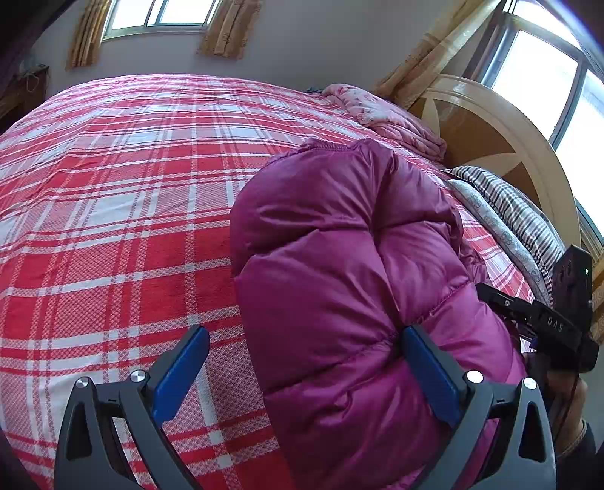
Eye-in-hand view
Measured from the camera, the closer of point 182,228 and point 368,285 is point 368,285.
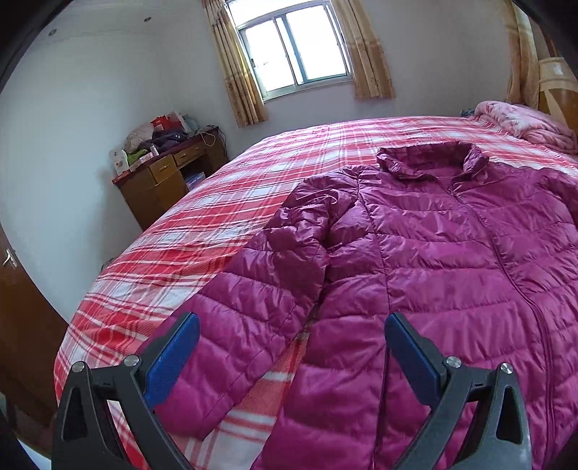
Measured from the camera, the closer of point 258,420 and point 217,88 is point 258,420.
